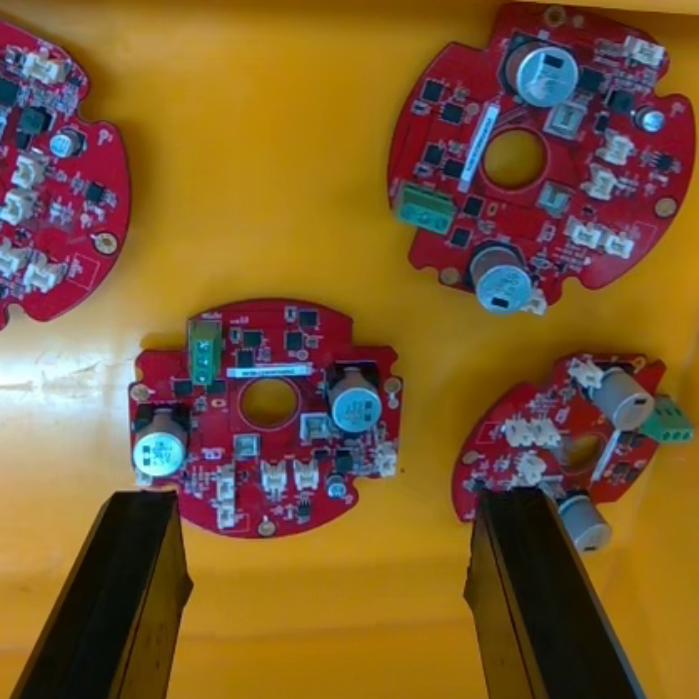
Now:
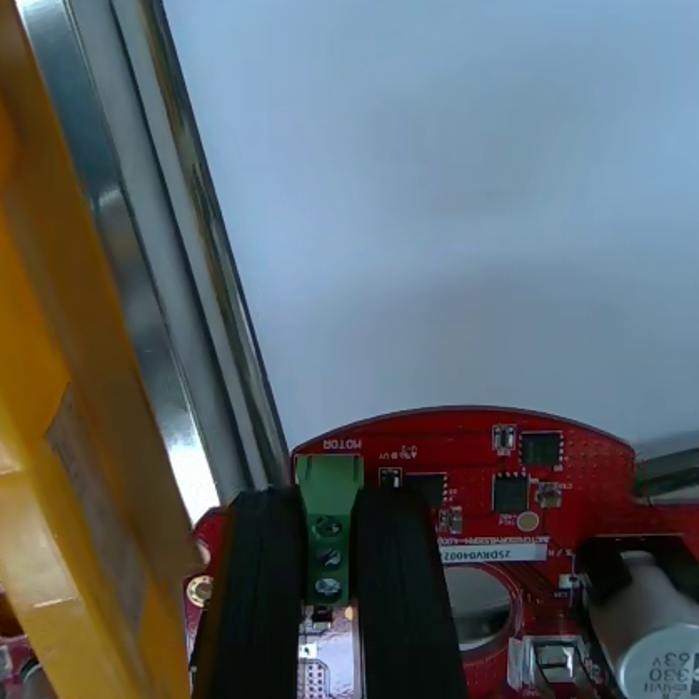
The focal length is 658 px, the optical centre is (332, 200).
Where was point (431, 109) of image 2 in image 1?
out of view
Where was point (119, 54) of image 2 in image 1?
out of view
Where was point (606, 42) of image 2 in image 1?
out of view
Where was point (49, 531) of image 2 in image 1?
out of view
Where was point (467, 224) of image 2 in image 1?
out of view
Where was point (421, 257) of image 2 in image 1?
out of view
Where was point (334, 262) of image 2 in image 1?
out of view
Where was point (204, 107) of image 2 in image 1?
out of view
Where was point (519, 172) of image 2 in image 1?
out of view
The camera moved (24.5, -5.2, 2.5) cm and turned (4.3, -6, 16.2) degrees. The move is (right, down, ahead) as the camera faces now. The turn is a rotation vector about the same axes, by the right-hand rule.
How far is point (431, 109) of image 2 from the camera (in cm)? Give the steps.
In image 1: out of view, so can't triangulate
Estimated depth ≈ 17.8 cm
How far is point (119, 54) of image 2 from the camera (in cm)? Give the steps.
In image 1: out of view, so can't triangulate
Estimated depth ≈ 15.3 cm
